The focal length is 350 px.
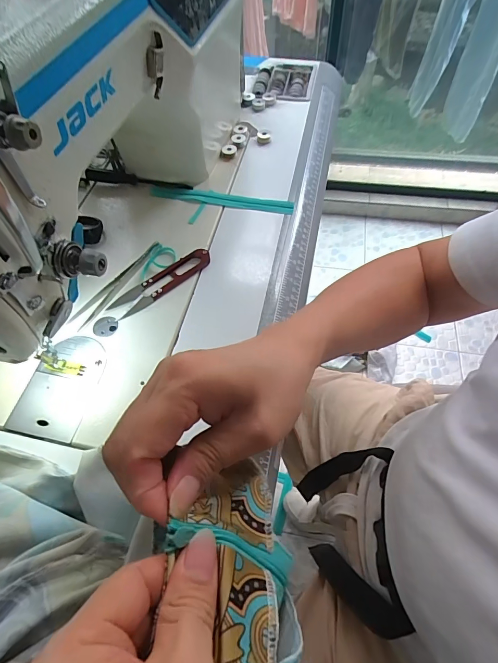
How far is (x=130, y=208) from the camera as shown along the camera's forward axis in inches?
17.28

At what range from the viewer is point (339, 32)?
1.102 m

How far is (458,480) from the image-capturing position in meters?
0.257

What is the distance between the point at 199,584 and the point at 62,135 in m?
0.251

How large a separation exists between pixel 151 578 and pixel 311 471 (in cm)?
42.3

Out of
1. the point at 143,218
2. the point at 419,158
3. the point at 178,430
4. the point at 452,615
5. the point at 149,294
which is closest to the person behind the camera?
the point at 178,430

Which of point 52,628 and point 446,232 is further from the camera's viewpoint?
point 446,232

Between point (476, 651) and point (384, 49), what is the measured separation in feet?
6.937

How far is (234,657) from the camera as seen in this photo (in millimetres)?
141

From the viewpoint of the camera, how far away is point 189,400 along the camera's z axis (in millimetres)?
167

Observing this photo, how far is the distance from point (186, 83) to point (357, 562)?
538mm

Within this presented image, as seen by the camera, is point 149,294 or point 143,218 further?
point 143,218

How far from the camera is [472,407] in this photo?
0.899ft

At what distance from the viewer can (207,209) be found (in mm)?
439

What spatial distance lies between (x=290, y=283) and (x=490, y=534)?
26.4 centimetres

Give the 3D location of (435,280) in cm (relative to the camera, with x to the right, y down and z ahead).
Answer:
(17.2, -4.7, 32.5)

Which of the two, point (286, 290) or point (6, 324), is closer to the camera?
point (6, 324)

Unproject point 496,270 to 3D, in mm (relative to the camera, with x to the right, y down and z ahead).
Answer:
(184, -45, 262)

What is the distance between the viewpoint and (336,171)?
145.6cm

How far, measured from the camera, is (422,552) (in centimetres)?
27.5

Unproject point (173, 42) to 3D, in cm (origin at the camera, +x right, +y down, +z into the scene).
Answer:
(-6.3, -23.9, 29.0)

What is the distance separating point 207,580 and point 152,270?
29.9 cm

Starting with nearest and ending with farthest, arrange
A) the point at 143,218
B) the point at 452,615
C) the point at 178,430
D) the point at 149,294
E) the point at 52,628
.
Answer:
the point at 178,430 → the point at 52,628 → the point at 452,615 → the point at 149,294 → the point at 143,218
